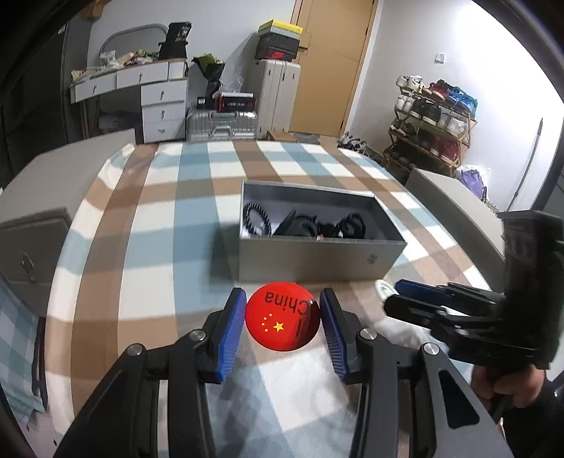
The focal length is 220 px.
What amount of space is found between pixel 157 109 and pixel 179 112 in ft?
0.57

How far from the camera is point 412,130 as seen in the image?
4.348 feet

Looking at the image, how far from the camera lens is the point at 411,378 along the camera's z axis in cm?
6.0

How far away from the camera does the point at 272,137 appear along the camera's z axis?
4.693ft

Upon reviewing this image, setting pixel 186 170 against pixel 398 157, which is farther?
pixel 398 157

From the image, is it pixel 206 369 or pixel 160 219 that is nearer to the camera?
pixel 206 369

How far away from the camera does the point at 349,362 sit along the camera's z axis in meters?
0.07

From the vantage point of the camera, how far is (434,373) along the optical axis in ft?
0.16

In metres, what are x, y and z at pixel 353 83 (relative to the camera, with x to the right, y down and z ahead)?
(0.792, -1.776, 1.877)

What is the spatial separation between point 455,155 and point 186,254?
163.8 centimetres

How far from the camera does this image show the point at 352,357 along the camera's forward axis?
2.69 inches

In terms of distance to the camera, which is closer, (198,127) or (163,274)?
(163,274)

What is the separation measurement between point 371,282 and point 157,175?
398mm

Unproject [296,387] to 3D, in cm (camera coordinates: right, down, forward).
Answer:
(1.1, 12.3, 15.2)

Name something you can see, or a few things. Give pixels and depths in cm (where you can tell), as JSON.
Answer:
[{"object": "red badge", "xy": [283, 321], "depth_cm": 10.7}, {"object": "open grey box", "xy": [353, 261], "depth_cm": 21.9}, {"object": "bead bracelet", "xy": [256, 219]}, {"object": "checked tablecloth", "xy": [148, 218], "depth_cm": 26.3}]

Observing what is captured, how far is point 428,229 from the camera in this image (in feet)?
1.24

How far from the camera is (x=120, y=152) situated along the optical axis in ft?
1.12

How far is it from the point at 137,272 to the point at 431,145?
173.2cm
